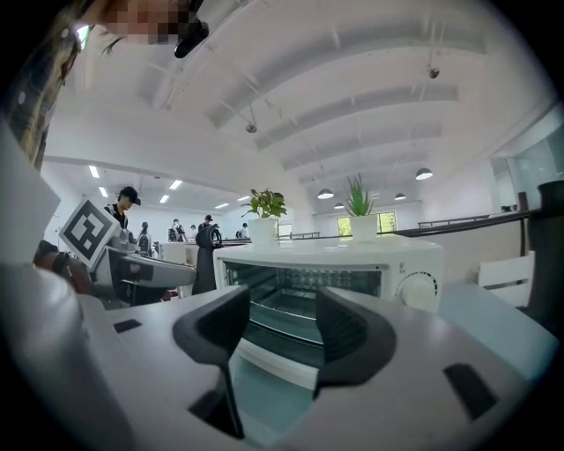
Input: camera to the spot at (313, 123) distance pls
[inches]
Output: 107.0 inches
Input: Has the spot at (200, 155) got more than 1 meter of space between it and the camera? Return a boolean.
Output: True
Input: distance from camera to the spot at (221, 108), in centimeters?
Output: 208.9 centimeters
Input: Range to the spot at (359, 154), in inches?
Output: 138.3 inches
